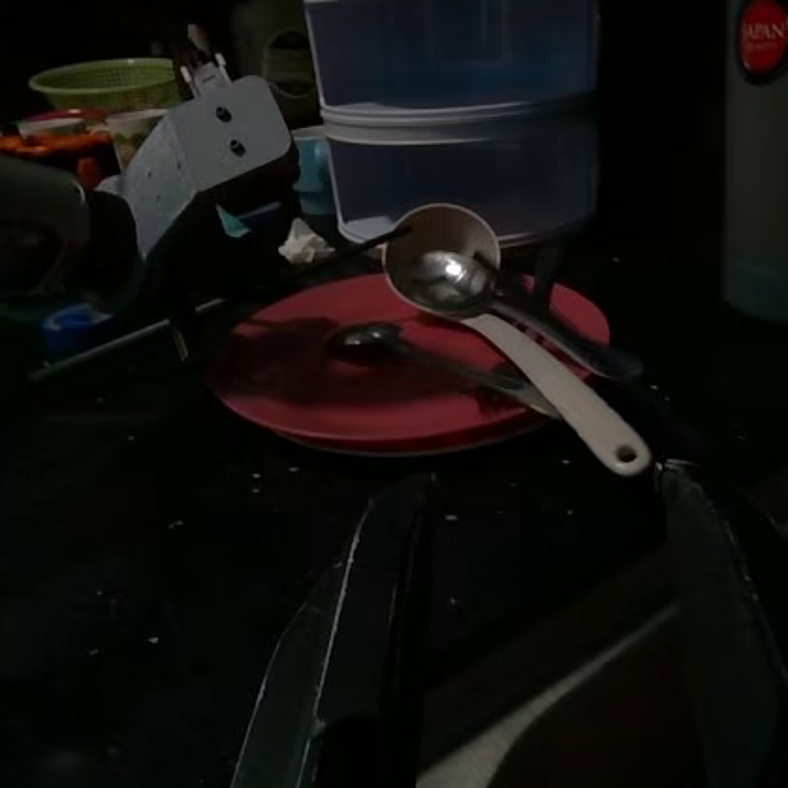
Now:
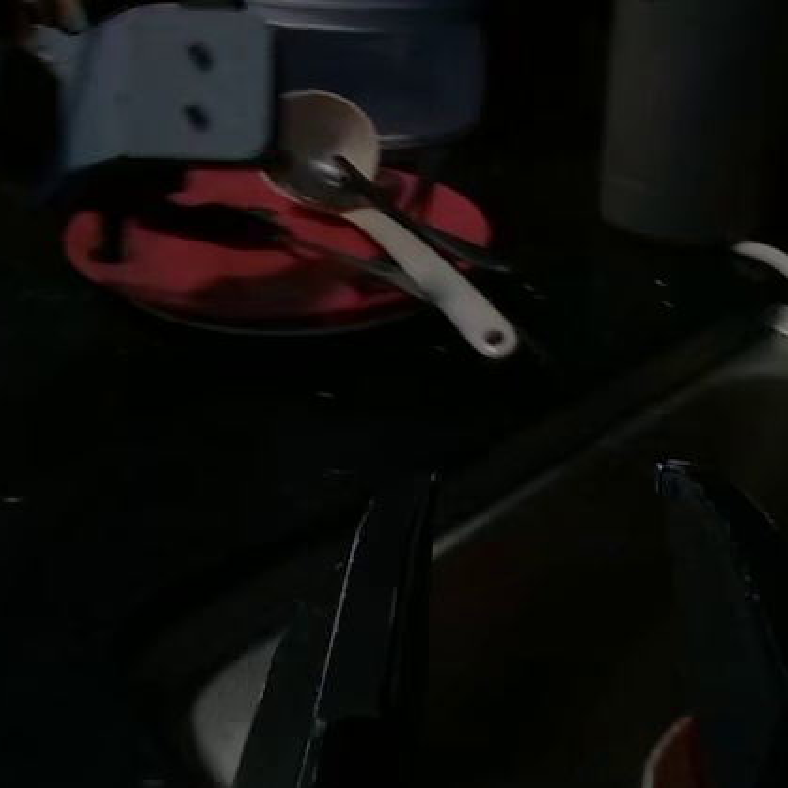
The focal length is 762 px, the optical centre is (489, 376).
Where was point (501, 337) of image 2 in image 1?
[632, 454]
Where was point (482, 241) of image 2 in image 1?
[604, 340]
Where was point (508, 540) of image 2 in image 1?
[650, 667]
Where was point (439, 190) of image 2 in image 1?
[557, 290]
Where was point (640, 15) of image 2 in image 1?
[755, 101]
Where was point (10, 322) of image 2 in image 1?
[162, 455]
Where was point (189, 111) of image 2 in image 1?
moved
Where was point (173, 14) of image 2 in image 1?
moved
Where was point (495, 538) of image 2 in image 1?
[635, 666]
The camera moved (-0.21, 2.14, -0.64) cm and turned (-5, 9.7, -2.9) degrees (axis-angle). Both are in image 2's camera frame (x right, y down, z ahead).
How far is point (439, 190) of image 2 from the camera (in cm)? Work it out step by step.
Same point in image 1: (557, 290)
Lens distortion: small
With the camera's turn undone = (557, 290) rotated by (5, -9.7, 2.9) degrees = (434, 222)
Parallax in y = 222 - 190 = 32 px
Pixels from centre = 222 - 376 = -154 px
Depth = (focal length * move down - pixels from centre * move ahead) / parallax = (762 * 2.14 - (-154) * (-0.64)) / 32 = (1630.68 - 98.56) / 32 = 1532.12 / 32 = 47.9 cm
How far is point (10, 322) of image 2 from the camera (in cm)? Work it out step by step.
Same point in image 1: (162, 455)
Lens distortion: small
With the camera's turn undone = (162, 455) rotated by (5, -9.7, 2.9) degrees = (-5, 371)
Parallax in y = 371 - 322 = 49 px
Pixels from centre = 371 - 376 = -5 px
Depth = (focal length * move down - pixels from centre * move ahead) / parallax = (762 * 2.14 - (-5) * (-0.64)) / 49 = (1630.68 - 3.2) / 49 = 1627.48 / 49 = 33.2 cm
